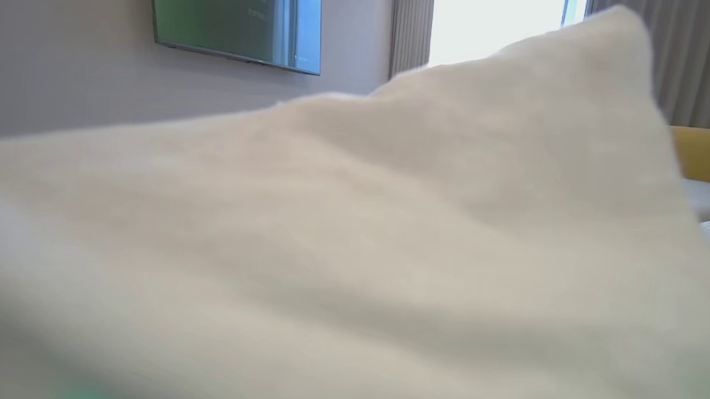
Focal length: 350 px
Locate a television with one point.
235,13

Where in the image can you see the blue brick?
not visible

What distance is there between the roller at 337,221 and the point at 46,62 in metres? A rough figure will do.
can't see any roller

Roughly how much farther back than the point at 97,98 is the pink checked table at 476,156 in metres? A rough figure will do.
not found

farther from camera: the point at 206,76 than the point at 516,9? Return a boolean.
false

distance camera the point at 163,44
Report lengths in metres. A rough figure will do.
around 1.5 m

